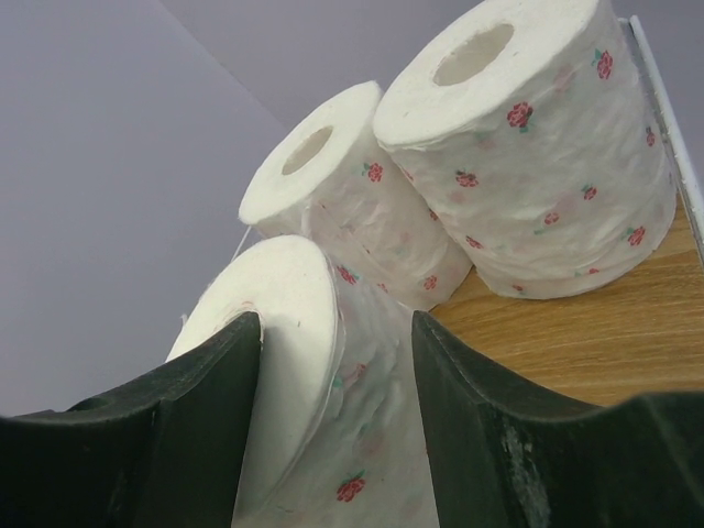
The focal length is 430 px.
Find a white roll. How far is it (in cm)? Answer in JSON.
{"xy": [519, 123], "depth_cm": 15.2}
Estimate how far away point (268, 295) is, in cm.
15.6
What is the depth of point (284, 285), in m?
0.152
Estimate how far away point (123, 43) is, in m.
0.571
